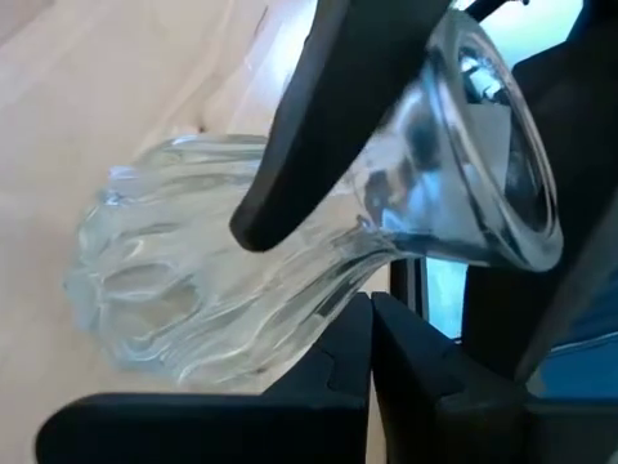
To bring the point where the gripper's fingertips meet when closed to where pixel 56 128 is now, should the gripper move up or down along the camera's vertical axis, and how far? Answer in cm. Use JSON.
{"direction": "up", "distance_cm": 5.4}

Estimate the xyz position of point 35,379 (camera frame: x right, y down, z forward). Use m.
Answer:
(-0.069, 0.037, 0.106)

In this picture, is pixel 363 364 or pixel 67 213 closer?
pixel 363 364

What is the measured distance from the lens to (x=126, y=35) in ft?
0.582

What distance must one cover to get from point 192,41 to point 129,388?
0.160 m

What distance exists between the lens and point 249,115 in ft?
0.690

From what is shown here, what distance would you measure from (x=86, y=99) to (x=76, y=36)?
0.095 feet

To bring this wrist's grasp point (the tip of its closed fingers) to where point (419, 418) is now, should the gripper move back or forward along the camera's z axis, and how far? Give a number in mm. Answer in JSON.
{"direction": "back", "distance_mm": 45}

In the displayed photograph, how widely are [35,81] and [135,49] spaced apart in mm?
48

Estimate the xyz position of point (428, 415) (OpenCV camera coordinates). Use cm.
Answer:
(1.7, 2.7, 6.0)

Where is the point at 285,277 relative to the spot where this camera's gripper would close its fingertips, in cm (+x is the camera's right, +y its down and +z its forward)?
(-2.2, -0.7, 1.6)

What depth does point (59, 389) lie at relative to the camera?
0.109m

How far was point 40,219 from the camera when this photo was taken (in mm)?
124

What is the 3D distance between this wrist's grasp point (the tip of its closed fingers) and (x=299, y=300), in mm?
23

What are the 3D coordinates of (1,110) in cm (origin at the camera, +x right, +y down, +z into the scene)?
(-9.3, -3.7, 13.0)

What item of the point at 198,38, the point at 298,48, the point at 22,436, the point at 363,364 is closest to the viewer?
the point at 363,364

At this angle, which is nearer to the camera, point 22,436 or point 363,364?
point 363,364

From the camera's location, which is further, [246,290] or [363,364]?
[246,290]

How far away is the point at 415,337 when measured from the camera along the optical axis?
0.076 m

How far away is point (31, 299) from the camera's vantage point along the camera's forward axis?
11.3cm

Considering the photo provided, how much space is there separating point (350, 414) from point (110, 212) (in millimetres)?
126

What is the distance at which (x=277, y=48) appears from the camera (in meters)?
0.258

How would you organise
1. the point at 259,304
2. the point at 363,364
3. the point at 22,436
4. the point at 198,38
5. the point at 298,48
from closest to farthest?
1. the point at 363,364
2. the point at 22,436
3. the point at 259,304
4. the point at 198,38
5. the point at 298,48

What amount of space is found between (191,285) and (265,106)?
123 mm

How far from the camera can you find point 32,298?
114mm

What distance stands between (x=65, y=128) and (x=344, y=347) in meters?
0.123

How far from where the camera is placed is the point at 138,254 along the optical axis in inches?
5.26
